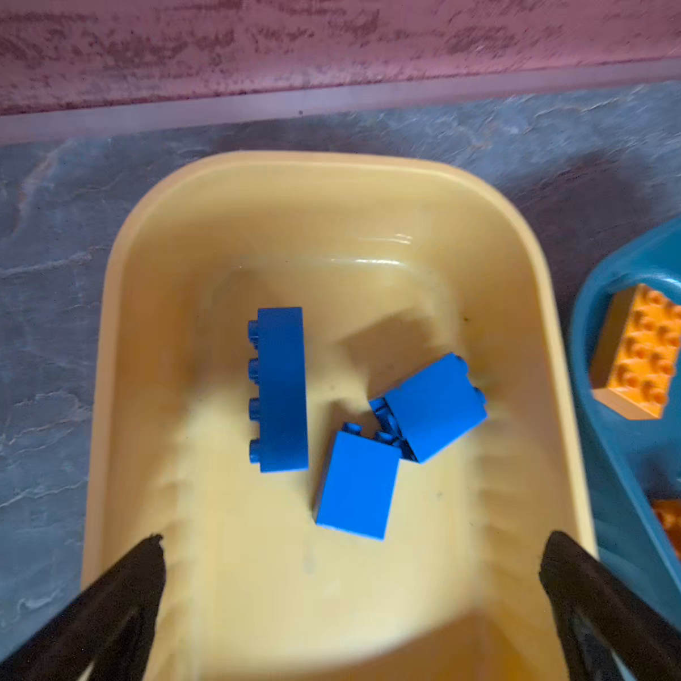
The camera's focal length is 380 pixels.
The small blue studded plastic brick @ (276, 330) stays where it is. Does the yellow container @ (405, 256) need to be moved left or right to reach it? Return JSON. -> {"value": "left"}
From the camera's view, to reach the orange brick @ (639, 341), which way must the small blue studded plastic brick @ (276, 330) travel horizontally? Return JSON. -> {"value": "right"}
